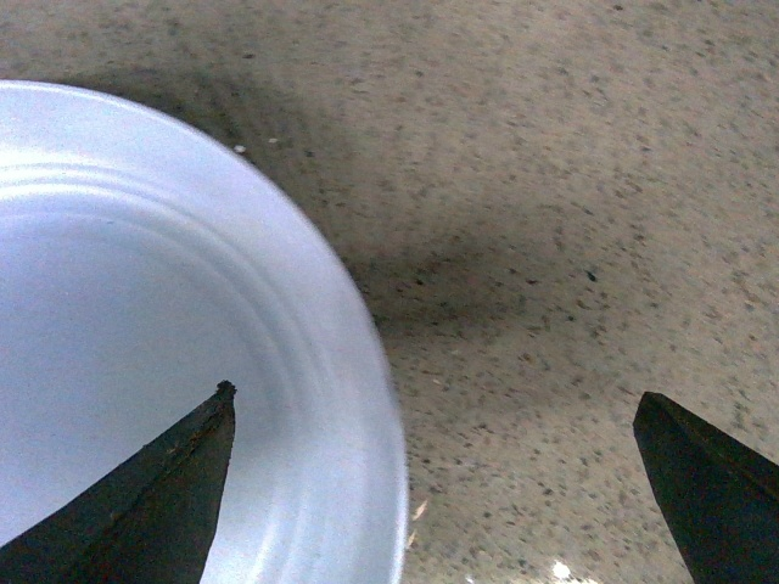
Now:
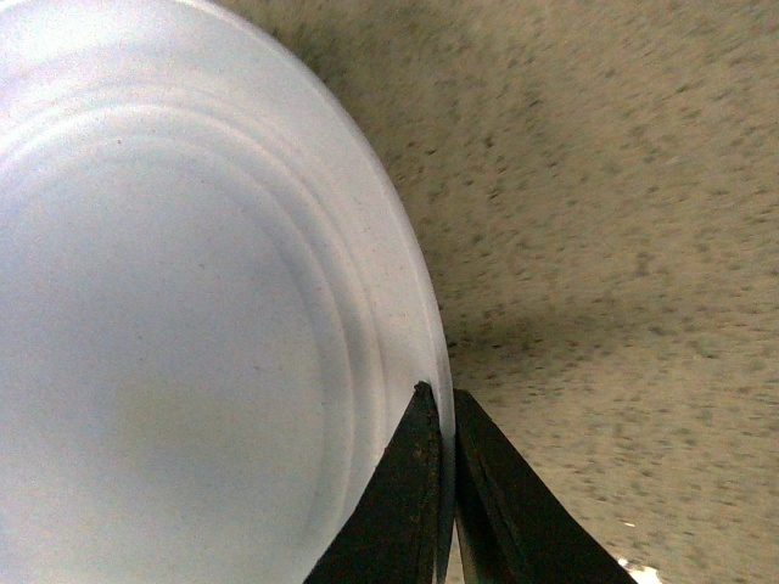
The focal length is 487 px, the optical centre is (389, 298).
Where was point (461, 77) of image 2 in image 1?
[571, 207]
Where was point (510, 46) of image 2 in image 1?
[621, 180]
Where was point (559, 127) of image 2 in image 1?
[667, 270]
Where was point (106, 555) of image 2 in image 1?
out of view
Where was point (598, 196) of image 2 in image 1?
[703, 345]
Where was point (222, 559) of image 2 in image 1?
out of view
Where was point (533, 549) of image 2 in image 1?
on the gripper
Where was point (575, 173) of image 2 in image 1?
[681, 319]
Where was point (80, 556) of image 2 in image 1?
out of view
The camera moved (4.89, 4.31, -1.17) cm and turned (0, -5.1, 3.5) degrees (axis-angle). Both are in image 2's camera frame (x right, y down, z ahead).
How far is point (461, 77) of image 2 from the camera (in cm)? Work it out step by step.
Same point in image 1: (571, 207)
Lens distortion: small
Without the rotation = (571, 207) rotated by (0, 5.1, -3.5) degrees = (616, 191)
Disparity in x = 616 - 461 = 155 px
Pixels from centre = 616 - 389 = 227 px
Depth = (focal length * move right - pixels from centre * move ahead) / disparity = (487 * 4.89 - 227 * (-1.17)) / 155 = (2381.43 - (-265.59)) / 155 = 2647.02 / 155 = 17.1 cm
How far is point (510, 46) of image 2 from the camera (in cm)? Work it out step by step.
Same point in image 1: (621, 180)
Lens distortion: small
Without the rotation = (621, 180) rotated by (0, 5.1, -3.5) degrees = (668, 158)
Disparity in x = 668 - 510 = 158 px
Pixels from centre = 668 - 389 = 279 px
Depth = (focal length * move right - pixels from centre * move ahead) / disparity = (487 * 4.89 - 279 * (-1.17)) / 158 = (2381.43 - (-326.43)) / 158 = 2707.86 / 158 = 17.1 cm
